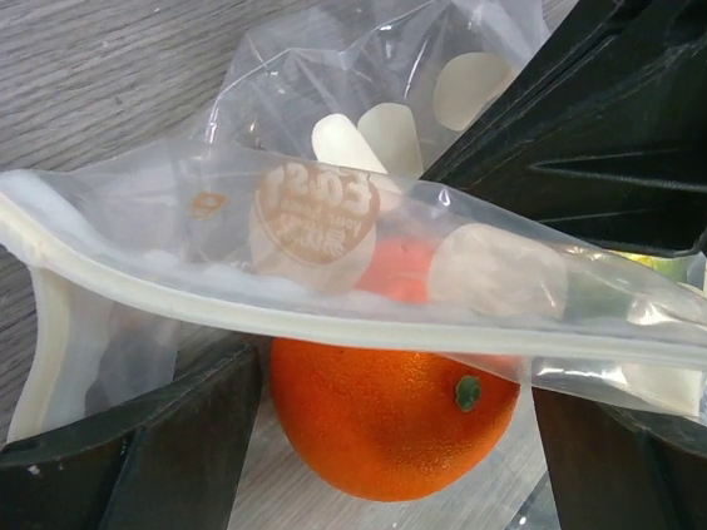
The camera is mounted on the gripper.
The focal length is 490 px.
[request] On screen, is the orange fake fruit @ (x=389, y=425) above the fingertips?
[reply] no
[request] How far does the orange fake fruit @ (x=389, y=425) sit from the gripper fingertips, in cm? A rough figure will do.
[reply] about 3 cm
